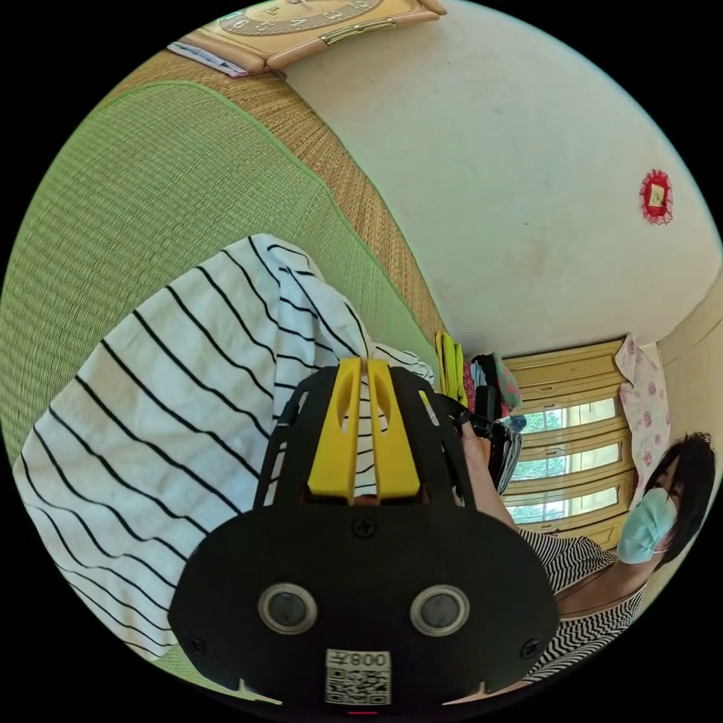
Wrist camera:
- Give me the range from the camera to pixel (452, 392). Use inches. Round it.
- 33 inches
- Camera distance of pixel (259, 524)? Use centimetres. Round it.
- 5 centimetres
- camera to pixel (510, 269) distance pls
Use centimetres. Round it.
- 67 centimetres
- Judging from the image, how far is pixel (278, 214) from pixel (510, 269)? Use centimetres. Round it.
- 86 centimetres
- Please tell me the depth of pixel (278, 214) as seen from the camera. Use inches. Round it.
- 7 inches
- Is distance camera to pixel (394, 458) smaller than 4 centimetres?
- No
